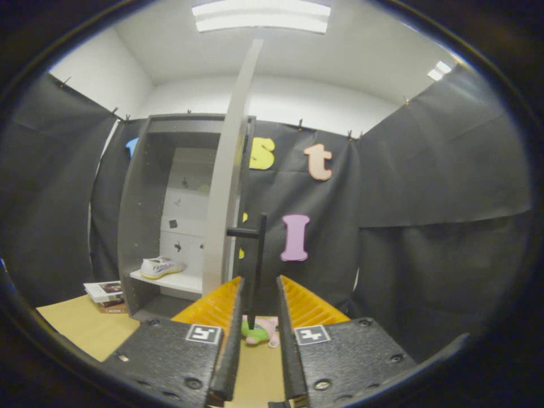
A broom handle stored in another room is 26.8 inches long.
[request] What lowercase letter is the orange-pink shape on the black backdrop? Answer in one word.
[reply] t
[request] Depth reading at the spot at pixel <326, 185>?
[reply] 1071 mm.
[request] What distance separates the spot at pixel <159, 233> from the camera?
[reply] The spot at pixel <159, 233> sits about 681 mm away.
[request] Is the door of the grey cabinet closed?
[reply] No, the cabinet door is open.
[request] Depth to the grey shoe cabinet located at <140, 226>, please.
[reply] 540 mm, roughly.
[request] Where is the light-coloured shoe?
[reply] It is on the shelf inside the grey cabinet.
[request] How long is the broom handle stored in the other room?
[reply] The broom handle is 26.8 inches long.
